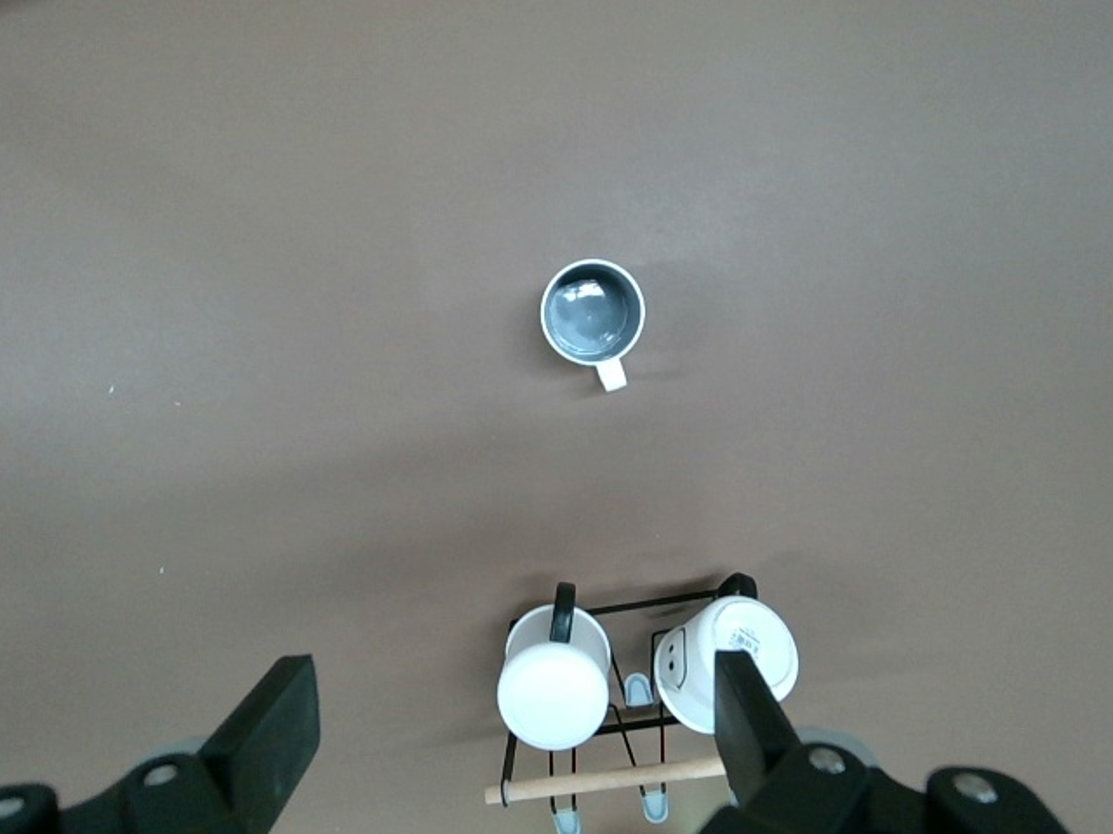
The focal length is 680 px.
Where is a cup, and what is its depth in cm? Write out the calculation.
Pixel: (593, 304)
Endpoints: (577, 361), (608, 261)
Span in the image = sqrt((608 - 577)^2 + (361 - 261)^2) = 105 px
Physical span: about 9.0 cm
Depth = focal length * physical span / span in the image = 680 * 9.0 / 105 = 58.3 cm
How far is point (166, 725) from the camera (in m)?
0.698
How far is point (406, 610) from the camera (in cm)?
67.1
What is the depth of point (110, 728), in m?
0.701
